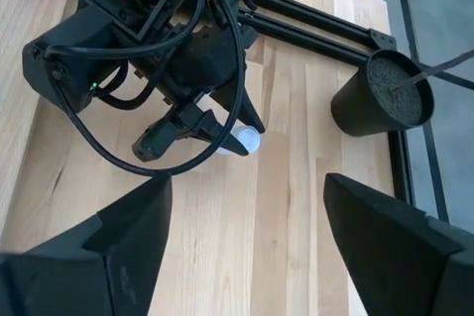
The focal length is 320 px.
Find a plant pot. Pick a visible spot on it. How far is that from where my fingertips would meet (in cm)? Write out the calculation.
Where the fingertips would meet: at (248, 191), depth ≈ 10.9 cm
Plant pot: at (367, 116), depth ≈ 45.4 cm
Forward = object depth − fingertip depth = 45.4 − 10.9 = 34.5 cm
Right of the fingertips ≈ 20.5 cm
Down from the fingertips ≈ -4.8 cm
Distance = √(forward² + right² + down²) = √(34.5² + 20.5² + (-4.8)²) = 40.4 cm
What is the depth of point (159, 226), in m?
0.095
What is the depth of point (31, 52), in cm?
23.3
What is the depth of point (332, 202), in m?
0.097
